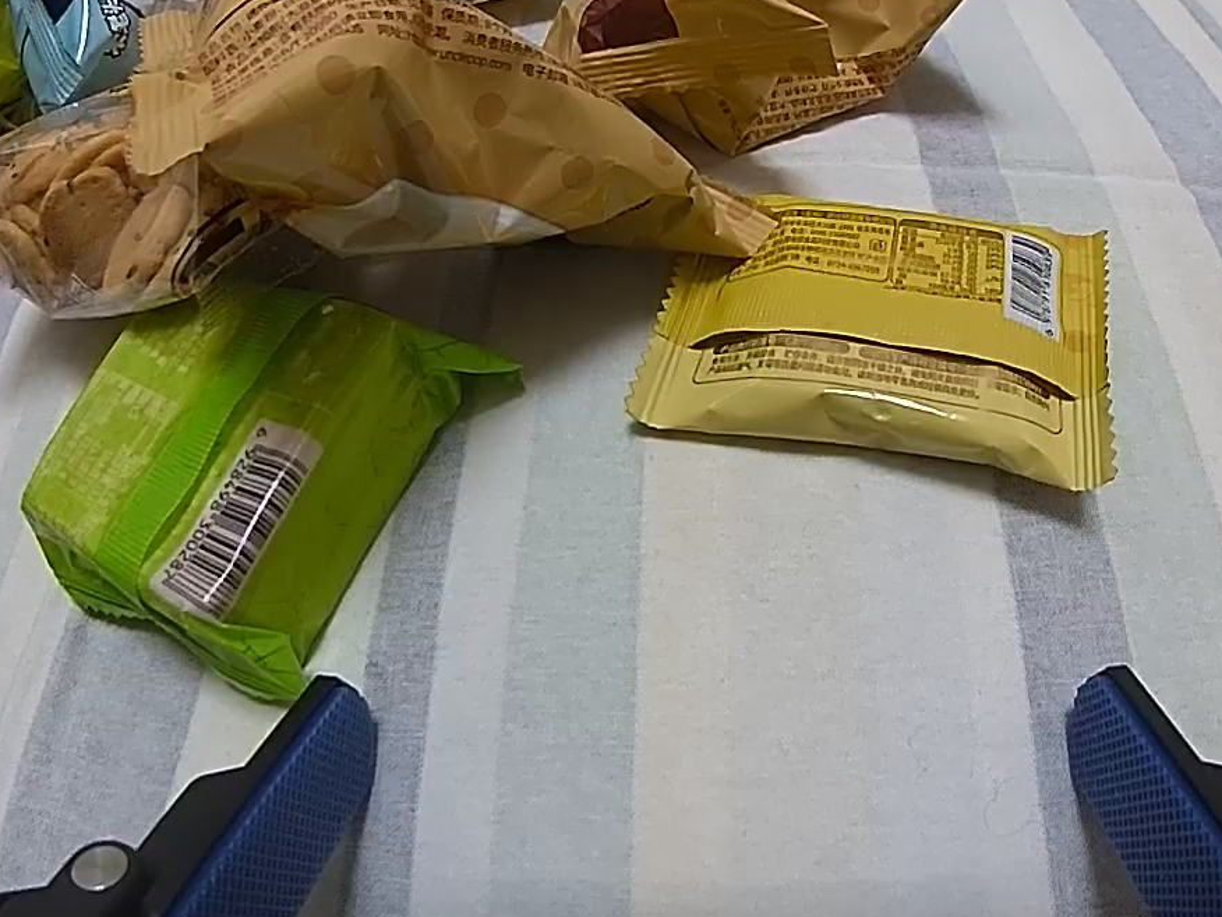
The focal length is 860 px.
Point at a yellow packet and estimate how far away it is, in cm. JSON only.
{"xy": [886, 342], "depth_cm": 13.1}
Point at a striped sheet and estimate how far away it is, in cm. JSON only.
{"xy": [724, 913], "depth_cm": 9.5}
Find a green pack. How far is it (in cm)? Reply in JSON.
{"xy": [244, 468], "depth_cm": 10.6}
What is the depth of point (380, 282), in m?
0.153
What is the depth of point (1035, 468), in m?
0.125
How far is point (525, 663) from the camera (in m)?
0.114
